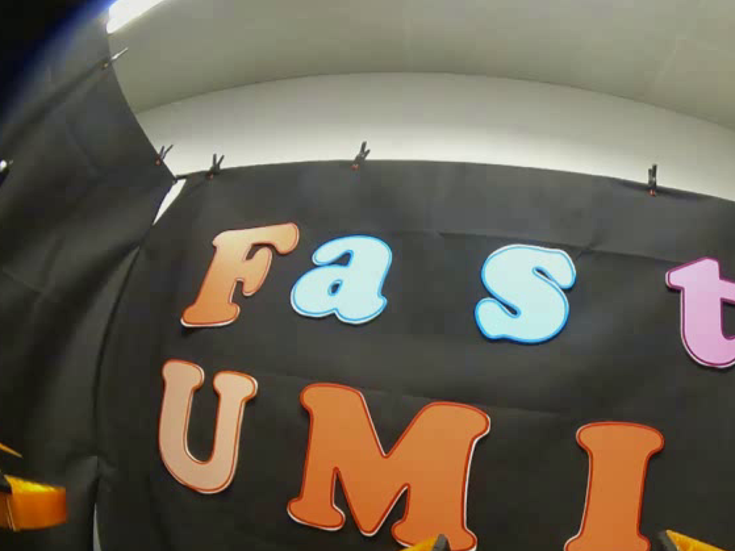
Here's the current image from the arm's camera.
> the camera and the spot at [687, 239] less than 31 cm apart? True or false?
false
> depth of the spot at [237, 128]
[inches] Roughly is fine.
89 in
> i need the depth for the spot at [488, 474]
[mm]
573 mm
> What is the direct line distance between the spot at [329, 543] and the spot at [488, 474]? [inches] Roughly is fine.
12 in
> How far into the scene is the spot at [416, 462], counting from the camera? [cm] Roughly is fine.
61 cm
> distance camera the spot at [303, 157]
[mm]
1953 mm
